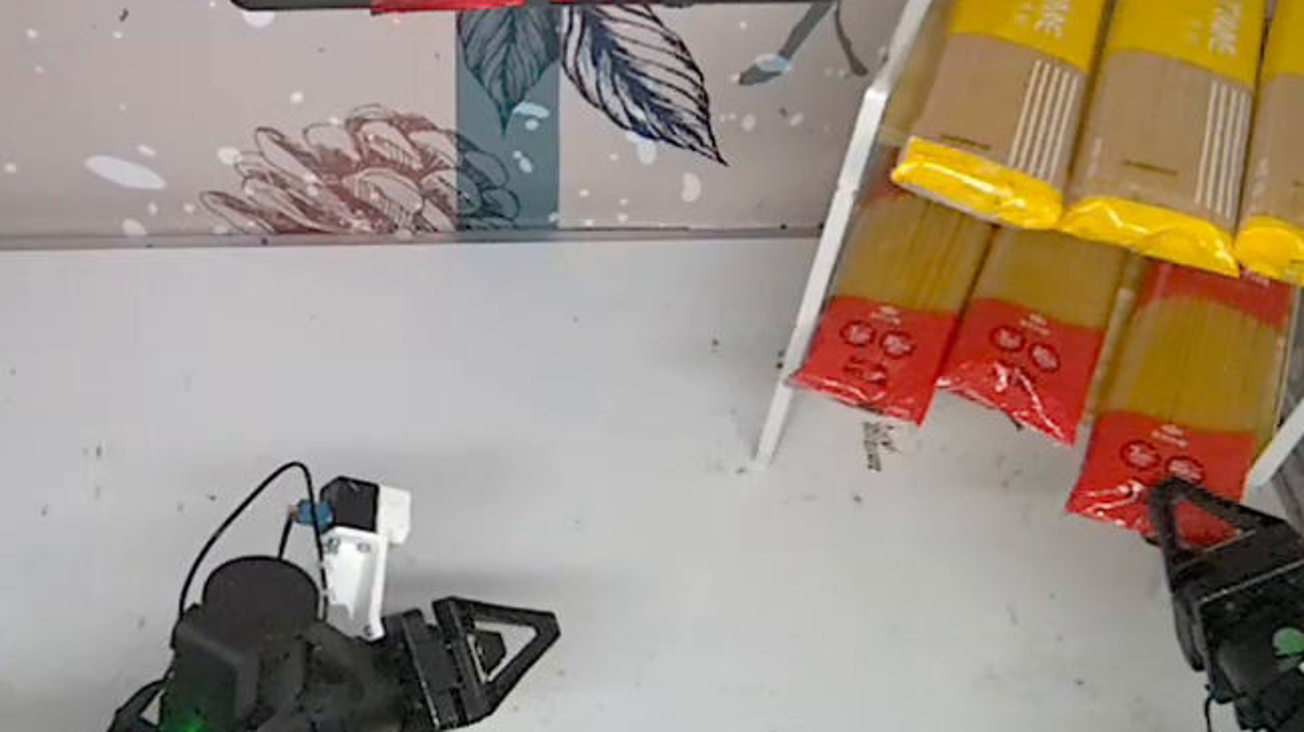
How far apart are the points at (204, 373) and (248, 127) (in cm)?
21.1
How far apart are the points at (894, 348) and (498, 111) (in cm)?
42.0
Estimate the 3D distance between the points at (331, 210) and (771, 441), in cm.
43.5
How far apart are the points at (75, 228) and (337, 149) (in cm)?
24.4
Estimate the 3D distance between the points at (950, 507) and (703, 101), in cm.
37.8
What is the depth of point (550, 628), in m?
0.818
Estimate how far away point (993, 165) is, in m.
0.774
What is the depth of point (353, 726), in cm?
76.1
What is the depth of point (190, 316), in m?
1.187
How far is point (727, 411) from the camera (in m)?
1.129
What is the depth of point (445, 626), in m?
0.779
